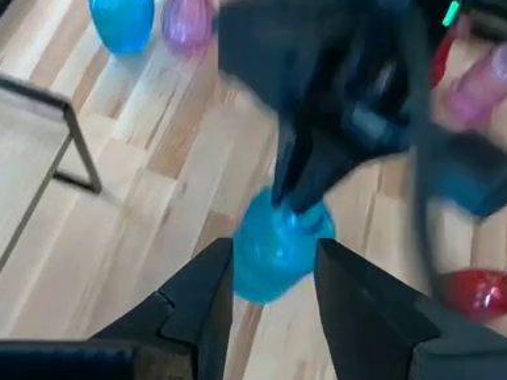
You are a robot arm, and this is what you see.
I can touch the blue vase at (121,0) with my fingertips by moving 14 cm left, 8 cm up and 39 cm forward.
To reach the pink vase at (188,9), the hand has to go left.
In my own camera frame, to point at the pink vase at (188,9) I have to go up.
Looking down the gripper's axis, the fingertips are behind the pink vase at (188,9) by 43 cm.
